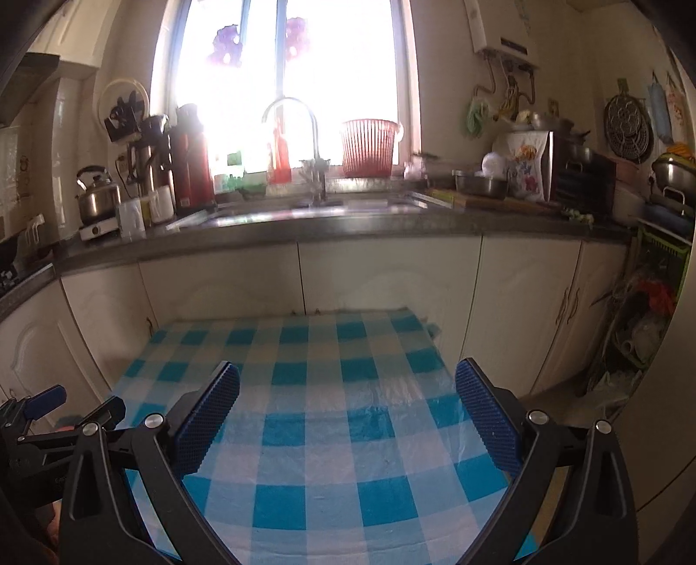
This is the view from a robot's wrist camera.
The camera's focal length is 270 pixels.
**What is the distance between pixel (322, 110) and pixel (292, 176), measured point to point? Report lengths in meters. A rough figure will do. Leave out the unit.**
0.33

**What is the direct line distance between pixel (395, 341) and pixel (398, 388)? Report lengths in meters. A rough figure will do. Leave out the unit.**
0.12

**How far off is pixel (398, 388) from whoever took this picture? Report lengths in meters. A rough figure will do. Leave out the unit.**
0.37

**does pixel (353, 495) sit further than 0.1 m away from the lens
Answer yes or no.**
yes

